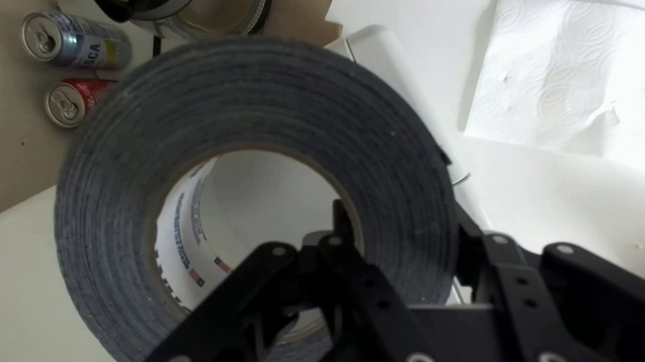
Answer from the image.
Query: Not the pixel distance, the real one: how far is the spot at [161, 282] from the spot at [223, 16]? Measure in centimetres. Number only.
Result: 42.5
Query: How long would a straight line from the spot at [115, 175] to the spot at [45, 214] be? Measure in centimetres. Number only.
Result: 16.0
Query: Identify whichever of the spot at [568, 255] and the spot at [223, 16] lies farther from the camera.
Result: spot at [223, 16]
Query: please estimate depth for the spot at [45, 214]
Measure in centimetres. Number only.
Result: 24.2
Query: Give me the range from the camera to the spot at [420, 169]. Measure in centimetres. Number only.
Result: 12.9
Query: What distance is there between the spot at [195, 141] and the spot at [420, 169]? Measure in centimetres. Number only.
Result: 7.7
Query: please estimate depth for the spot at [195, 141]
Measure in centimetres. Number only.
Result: 12.6
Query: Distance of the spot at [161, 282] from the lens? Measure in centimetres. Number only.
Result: 13.8
